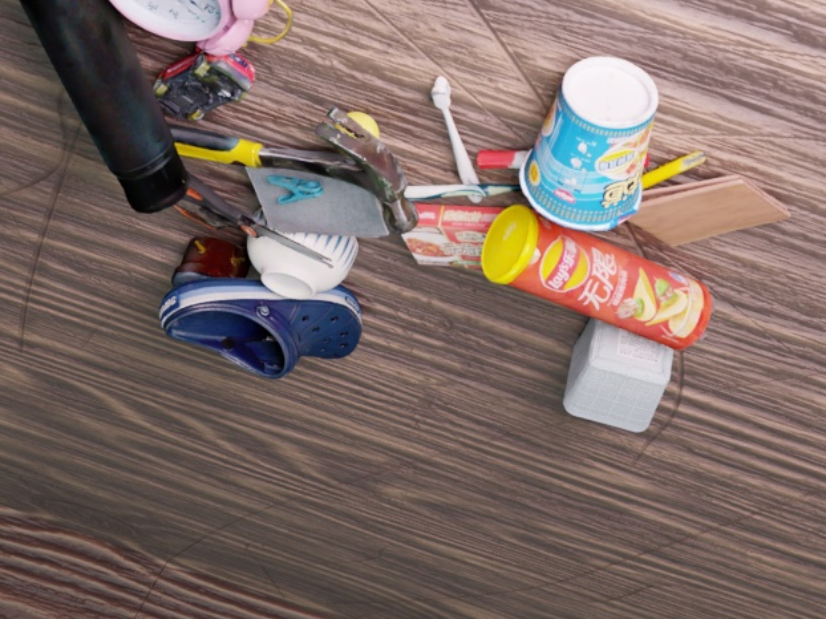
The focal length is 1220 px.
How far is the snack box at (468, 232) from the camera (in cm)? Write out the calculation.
Opposite edges: (416, 204), (517, 206)
Physical span parallel to the image plane ≈ 9.6 cm
Apparent span = √((517 - 416)² + (206 - 204)²) = 101 px
Distance = focal length × physical span / apparent span = 1220 × 9.6 / 101 = 116.0 cm
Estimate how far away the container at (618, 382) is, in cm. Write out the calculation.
Opposite edges: (570, 360), (662, 395)
Physical span parallel to the image plane ≈ 9.9 cm
Apparent span = √((662 - 570)² + (395 - 360)²) = 98 px
Distance = focal length × physical span / apparent span = 1220 × 9.9 / 98 = 123.2 cm
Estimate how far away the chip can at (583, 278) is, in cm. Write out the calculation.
Opposite edges: (487, 235), (706, 328)
Physical span parallel to the image plane ≈ 21.2 cm
Apparent span = √((706 - 487)² + (328 - 235)²) = 238 px
Distance = focal length × physical span / apparent span = 1220 × 21.2 / 238 = 108.7 cm
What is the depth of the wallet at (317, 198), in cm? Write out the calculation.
Opposite edges: (246, 170), (389, 233)
Physical span parallel to the image plane ≈ 15.0 cm
Apparent span = √((389 - 246)² + (233 - 170)²) = 156 px
Distance = focal length × physical span / apparent span = 1220 × 15.0 / 156 = 117.3 cm
